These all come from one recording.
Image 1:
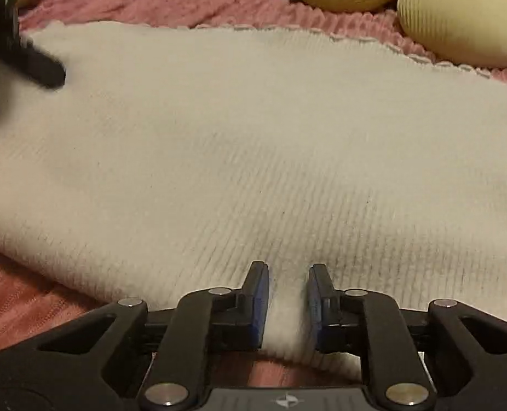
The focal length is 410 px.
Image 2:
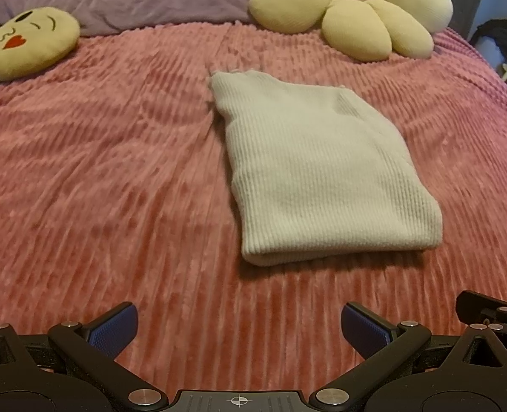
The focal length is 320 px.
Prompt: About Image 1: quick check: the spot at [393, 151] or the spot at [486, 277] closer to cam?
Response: Between the spot at [393, 151] and the spot at [486, 277], the one closer to the camera is the spot at [486, 277].

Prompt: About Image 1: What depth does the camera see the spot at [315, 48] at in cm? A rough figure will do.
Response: Measured from the camera, the spot at [315, 48] is 30 cm away.

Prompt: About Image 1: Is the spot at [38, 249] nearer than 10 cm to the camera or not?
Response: Nope

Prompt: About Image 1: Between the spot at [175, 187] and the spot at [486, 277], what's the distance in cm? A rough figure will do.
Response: The distance from the spot at [175, 187] to the spot at [486, 277] is 13 cm.

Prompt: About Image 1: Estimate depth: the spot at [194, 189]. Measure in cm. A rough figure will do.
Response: The distance between the lens and the spot at [194, 189] is 17 cm.

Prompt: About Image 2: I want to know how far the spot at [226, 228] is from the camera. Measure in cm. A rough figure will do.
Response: The distance between the lens and the spot at [226, 228] is 29 cm.

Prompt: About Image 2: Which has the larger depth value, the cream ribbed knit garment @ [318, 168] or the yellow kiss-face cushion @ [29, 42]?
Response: In terms of distance to the camera, between the cream ribbed knit garment @ [318, 168] and the yellow kiss-face cushion @ [29, 42] the larger belongs to the yellow kiss-face cushion.

